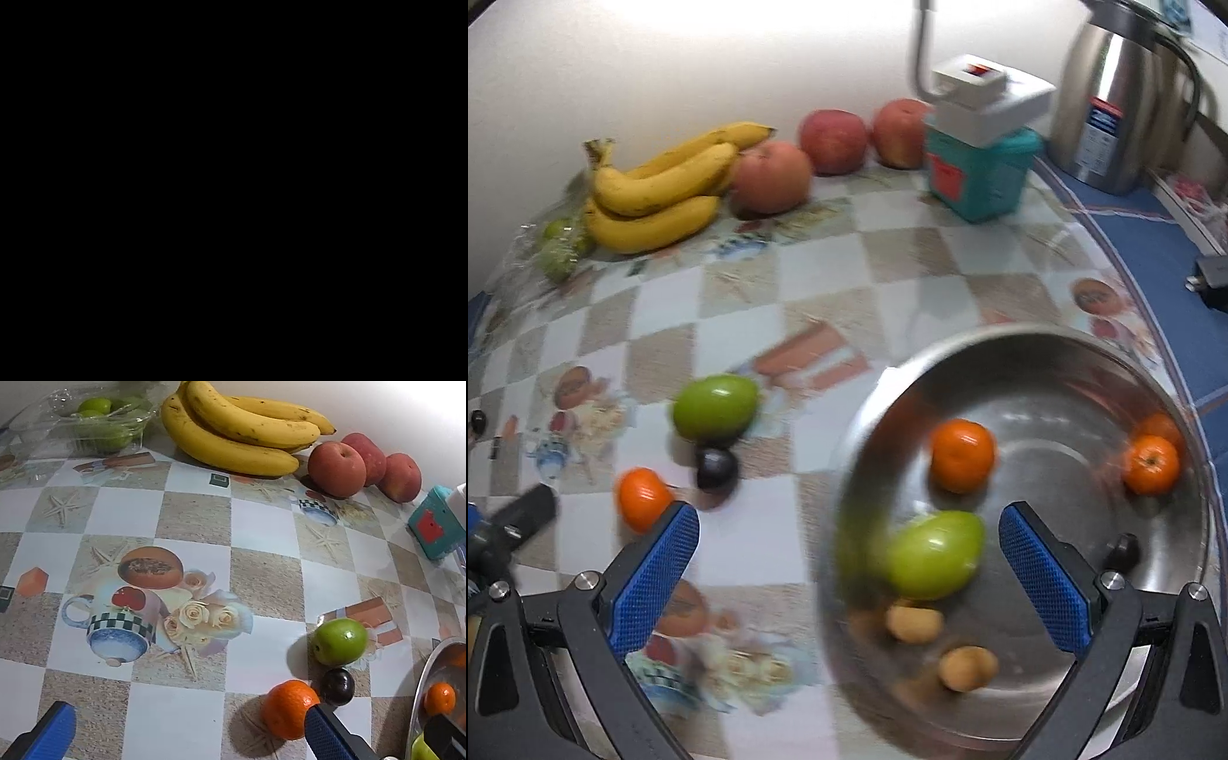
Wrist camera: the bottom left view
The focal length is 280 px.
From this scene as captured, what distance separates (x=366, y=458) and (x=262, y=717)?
0.352 metres

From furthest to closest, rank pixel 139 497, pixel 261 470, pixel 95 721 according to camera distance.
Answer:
pixel 261 470 → pixel 139 497 → pixel 95 721

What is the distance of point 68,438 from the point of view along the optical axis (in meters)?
0.276

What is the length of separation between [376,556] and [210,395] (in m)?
0.256

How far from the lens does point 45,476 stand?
25.5 centimetres

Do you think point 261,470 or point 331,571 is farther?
point 261,470

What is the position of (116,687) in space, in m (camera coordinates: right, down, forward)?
(-0.079, 0.079, 0.163)

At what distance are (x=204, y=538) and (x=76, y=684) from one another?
161mm

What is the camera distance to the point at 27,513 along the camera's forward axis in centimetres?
22.3

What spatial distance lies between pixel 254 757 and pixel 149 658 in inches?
4.09

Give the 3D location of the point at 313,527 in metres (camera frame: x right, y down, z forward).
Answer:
(0.087, -0.048, 0.286)

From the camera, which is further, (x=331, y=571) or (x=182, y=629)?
(x=331, y=571)

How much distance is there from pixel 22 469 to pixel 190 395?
224 mm

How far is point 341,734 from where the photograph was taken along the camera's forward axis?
7.9 centimetres

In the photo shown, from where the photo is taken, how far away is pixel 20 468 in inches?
10.26

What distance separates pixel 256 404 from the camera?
29.9cm

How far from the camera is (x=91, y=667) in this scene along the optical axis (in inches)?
6.55

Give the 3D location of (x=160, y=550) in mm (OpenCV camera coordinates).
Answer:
(-61, -17, 229)

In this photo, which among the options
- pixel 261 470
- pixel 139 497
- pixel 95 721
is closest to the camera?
pixel 95 721

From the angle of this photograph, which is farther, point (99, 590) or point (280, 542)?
point (280, 542)

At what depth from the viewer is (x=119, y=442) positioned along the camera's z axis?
0.280m

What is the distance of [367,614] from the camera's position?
245mm

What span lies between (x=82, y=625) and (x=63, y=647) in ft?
0.074
